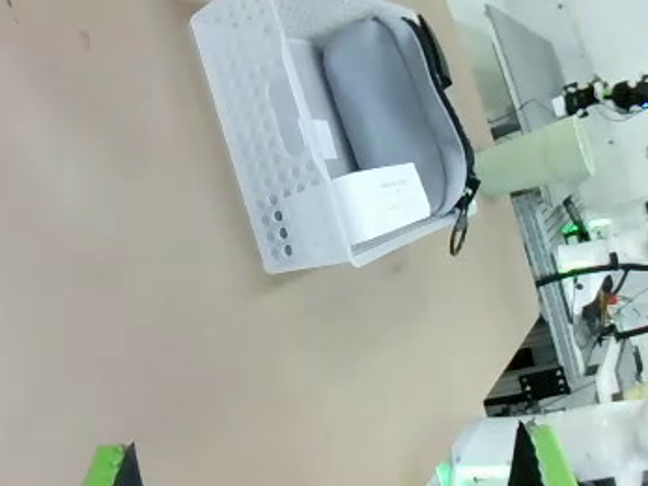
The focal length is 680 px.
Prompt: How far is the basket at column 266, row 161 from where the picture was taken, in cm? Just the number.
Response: 44.9

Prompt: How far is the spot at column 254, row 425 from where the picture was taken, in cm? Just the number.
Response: 41.9

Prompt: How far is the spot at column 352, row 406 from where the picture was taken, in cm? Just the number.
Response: 52.1

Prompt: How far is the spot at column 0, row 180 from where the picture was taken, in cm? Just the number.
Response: 30.1

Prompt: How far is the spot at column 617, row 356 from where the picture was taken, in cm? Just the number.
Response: 216.2

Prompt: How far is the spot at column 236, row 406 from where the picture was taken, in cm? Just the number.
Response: 40.8

